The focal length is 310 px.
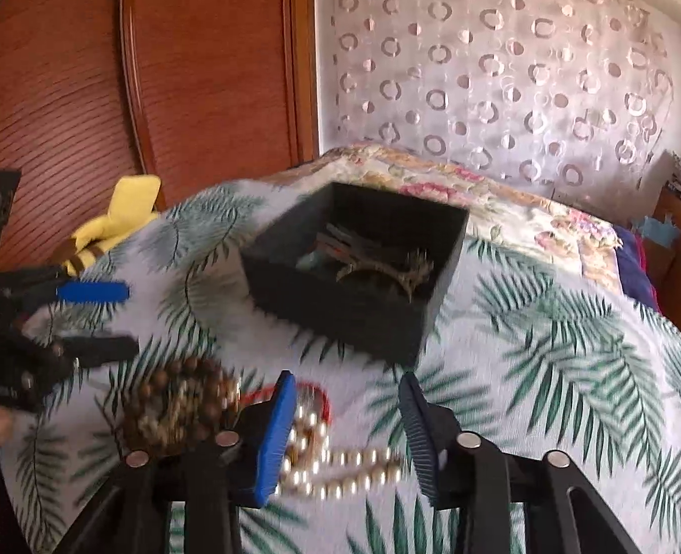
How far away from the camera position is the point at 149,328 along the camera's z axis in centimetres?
21.8

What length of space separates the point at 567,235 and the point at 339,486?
1112mm

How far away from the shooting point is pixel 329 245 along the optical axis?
0.26 m

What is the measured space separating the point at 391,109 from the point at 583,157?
1292 millimetres

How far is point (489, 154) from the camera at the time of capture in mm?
1691

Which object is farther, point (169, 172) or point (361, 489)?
point (169, 172)

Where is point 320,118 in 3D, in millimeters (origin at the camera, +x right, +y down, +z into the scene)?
(-155, -1227, 2157)

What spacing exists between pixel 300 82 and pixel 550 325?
137.0 cm

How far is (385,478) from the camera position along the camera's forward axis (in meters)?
0.13

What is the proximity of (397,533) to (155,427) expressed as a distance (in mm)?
142

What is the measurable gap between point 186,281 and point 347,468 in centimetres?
21.8

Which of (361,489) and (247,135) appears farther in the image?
(247,135)

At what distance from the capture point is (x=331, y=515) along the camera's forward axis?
115 mm

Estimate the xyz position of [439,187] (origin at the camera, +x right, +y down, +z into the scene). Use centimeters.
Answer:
(37.8, -35.4, 112.1)

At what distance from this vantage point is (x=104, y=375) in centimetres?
17.9

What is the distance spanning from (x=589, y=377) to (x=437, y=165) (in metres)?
1.29

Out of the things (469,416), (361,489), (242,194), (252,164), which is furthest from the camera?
(252,164)

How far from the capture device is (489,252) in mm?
277

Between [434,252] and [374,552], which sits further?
[434,252]

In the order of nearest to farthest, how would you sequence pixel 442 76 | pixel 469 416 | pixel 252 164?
1. pixel 469 416
2. pixel 252 164
3. pixel 442 76

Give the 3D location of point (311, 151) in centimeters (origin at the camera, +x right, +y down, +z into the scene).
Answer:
(-21.5, -94.6, 217.4)

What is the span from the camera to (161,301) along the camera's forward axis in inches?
9.56

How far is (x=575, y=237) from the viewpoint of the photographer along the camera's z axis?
857 mm
